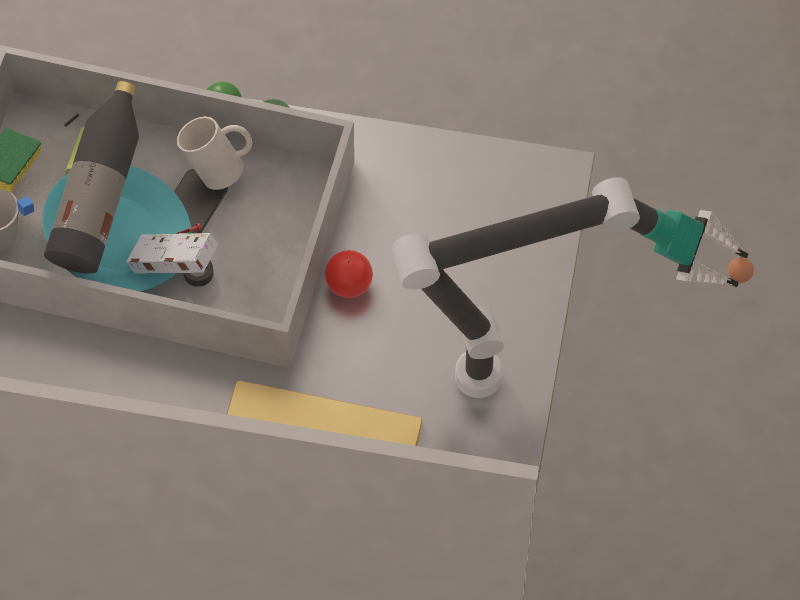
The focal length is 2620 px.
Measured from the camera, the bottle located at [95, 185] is 13.5 ft away.
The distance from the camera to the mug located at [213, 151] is 13.8 ft.
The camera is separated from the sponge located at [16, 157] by 13.9 ft.
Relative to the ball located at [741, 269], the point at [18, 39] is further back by 4.7 ft.
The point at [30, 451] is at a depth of 12.1 ft.
